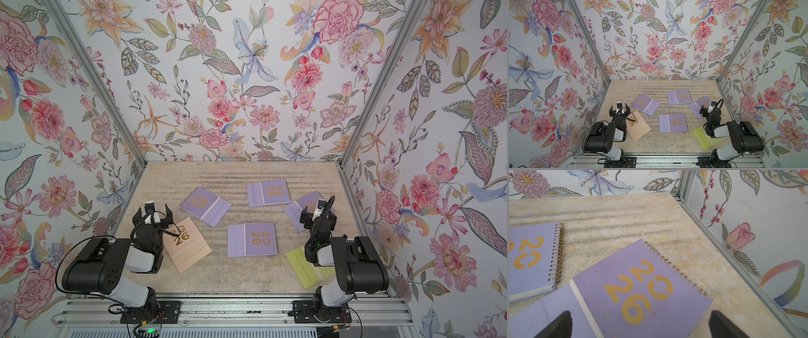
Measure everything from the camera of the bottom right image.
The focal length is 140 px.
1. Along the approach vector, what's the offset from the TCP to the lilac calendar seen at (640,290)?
0.087 m
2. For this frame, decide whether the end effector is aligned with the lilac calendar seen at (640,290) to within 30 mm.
No
